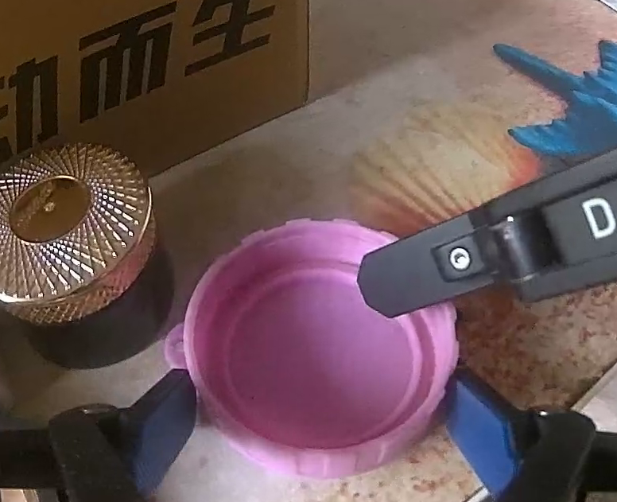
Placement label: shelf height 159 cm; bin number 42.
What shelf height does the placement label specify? 159 cm
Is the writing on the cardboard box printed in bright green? No, the writing is black.
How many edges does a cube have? Twelve
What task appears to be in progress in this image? Handling a round plastic item with a gripper
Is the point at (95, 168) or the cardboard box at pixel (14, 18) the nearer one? the cardboard box at pixel (14, 18)
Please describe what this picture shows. A gripper with blue pads is positioned around a round pink plastic item on a beach-patterned surface, with a dark jar with a patterned gold lid, a cardboard box and a black device with a white letter nearby.
